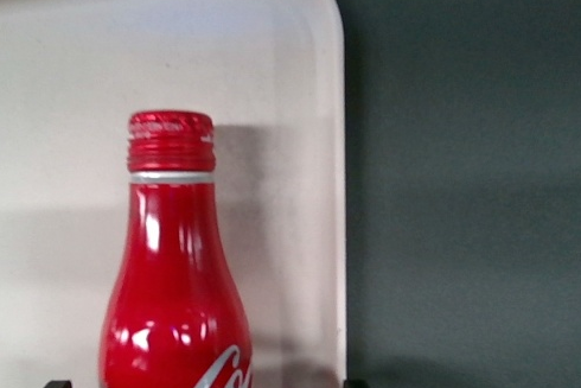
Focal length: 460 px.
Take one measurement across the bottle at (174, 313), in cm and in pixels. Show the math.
Physical size ≈ 4.5 cm
Endpoints: (107, 313), (243, 313)
Size in pixels = 243 − 107 = 136 px
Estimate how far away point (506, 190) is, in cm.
16.4
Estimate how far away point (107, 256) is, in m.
0.19
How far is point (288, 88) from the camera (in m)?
0.17
